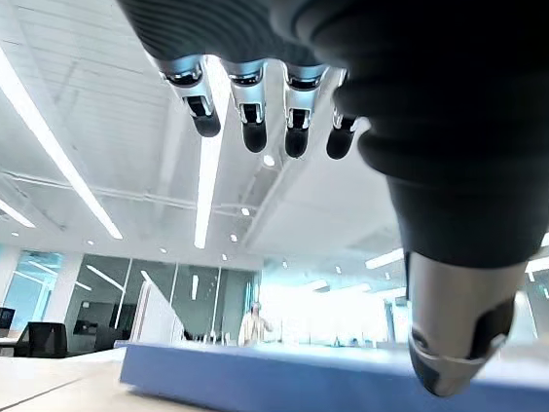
**Question:** Estimate the camera's range to the surface at (199, 411). I need it in inches.
**Answer:** 7.8 in

**Question:** Estimate the real-world distance between the surface at (259, 355) and the surface at (449, 207). I need it in inches.
**Answer:** 7.7 in

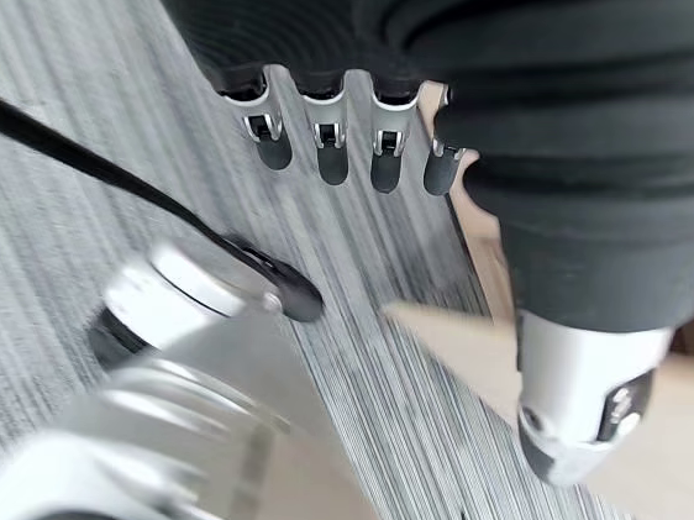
**Question:** Estimate the camera's range to the surface at (501, 516). I need it in inches.
**Answer:** 27.2 in

**Question:** Estimate the real-world distance between the surface at (331, 200) and the surface at (501, 516). I need it in inches.
**Answer:** 25.7 in

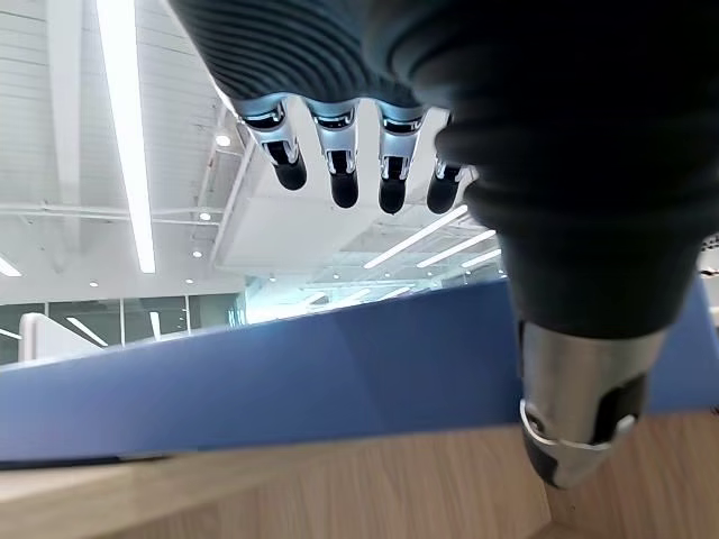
**Question:** Estimate the camera's range to the surface at (399, 18). I need it in inches.
**Answer:** 2.0 in

**Question:** Estimate the real-world distance between the surface at (399, 18) and the surface at (197, 416). I need it in inches.
**Answer:** 4.9 in

